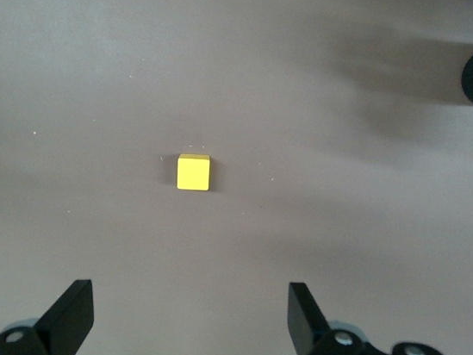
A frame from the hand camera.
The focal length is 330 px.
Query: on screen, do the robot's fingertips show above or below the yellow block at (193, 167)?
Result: The robot's fingertips appear below the yellow block at (193, 167) in the camera image.
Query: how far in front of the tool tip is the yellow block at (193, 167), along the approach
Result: That'd be 360 millimetres.
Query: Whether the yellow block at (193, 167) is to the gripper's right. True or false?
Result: false
